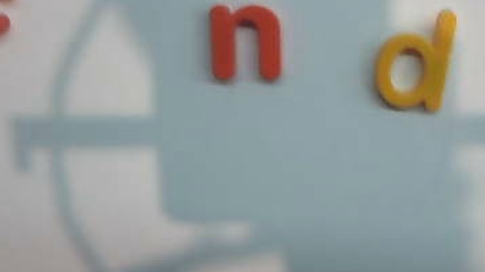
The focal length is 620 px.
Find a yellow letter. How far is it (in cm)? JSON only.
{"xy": [433, 53], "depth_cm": 19.9}
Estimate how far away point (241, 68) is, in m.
0.203
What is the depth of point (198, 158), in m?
0.210
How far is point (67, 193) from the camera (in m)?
0.212
